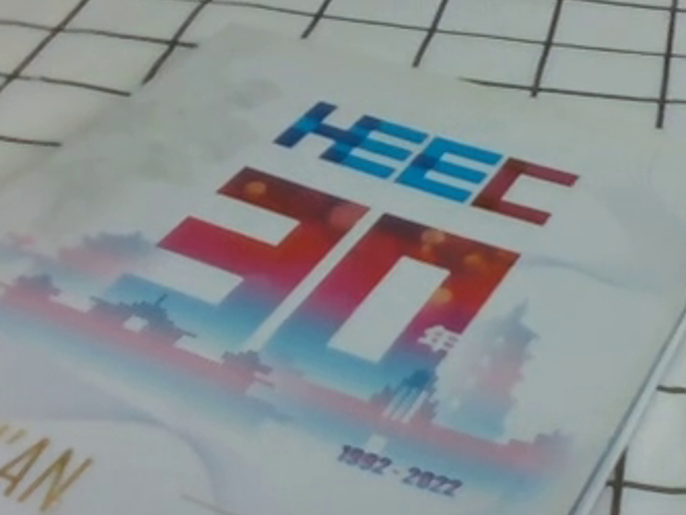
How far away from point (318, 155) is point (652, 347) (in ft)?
0.433

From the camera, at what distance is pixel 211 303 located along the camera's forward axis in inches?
13.82

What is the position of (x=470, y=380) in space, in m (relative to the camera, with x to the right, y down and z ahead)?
(0.034, 0.032, 0.327)

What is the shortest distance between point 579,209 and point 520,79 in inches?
4.03

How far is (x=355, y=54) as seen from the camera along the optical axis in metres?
0.468

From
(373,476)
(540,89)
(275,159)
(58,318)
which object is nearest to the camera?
(373,476)

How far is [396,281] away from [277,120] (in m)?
0.095

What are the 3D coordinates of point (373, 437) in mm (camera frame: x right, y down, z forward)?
(8, 45, 310)

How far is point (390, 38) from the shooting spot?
0.505 metres

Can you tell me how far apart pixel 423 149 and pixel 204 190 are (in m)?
0.074

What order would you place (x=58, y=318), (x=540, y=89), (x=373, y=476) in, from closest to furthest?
(x=373, y=476)
(x=58, y=318)
(x=540, y=89)

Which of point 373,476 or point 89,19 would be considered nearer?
point 373,476

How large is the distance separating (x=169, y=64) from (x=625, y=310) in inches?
8.59

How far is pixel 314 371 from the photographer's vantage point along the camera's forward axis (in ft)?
1.079

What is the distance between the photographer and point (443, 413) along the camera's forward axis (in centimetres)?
31.7

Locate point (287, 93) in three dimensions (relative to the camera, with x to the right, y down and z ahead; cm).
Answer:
(-1.9, -5.7, 44.4)

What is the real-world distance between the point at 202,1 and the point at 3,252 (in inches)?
7.59

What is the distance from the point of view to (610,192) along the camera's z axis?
1.306 feet

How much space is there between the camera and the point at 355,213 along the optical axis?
1.268ft

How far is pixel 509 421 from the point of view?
314 mm

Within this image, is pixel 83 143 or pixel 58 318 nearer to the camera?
pixel 58 318

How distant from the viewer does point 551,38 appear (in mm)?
503

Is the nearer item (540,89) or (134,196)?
(134,196)
